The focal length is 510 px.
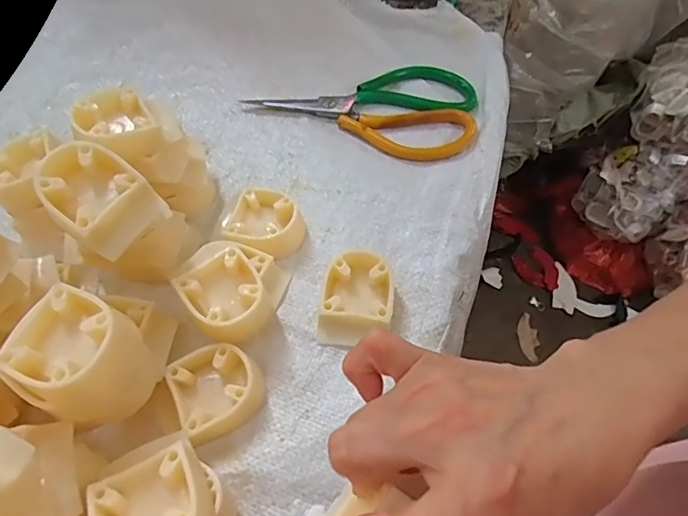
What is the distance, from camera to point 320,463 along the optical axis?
0.920 ft

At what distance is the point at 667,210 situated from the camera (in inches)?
40.20

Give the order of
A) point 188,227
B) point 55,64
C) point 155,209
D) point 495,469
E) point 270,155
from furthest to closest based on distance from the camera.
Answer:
point 55,64 > point 270,155 > point 188,227 > point 155,209 > point 495,469

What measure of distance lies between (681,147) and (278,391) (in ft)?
3.259

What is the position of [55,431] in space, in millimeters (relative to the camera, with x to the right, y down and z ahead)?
(-138, 83, 242)

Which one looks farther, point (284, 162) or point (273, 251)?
point (284, 162)

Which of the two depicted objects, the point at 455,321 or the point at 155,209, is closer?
the point at 155,209

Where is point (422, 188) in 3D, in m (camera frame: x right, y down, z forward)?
(0.059, -0.053, 0.382)

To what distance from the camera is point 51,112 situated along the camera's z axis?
1.469 ft

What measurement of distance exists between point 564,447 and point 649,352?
0.067 meters

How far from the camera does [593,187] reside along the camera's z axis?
1030 millimetres

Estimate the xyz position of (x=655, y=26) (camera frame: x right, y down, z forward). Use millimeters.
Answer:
(585, -434, 951)

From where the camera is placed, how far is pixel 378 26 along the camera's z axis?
47.6cm

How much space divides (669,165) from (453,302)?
2.928 feet

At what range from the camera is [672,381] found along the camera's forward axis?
20.6 cm

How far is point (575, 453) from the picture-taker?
0.600 feet

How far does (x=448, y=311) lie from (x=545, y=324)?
0.861 metres

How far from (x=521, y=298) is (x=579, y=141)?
0.369 m

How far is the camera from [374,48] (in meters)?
0.460

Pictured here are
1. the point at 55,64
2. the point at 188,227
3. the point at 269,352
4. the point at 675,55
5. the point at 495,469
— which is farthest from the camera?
the point at 675,55

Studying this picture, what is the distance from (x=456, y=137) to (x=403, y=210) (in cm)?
9.0

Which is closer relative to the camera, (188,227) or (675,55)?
(188,227)

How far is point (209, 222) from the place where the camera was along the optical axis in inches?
14.56
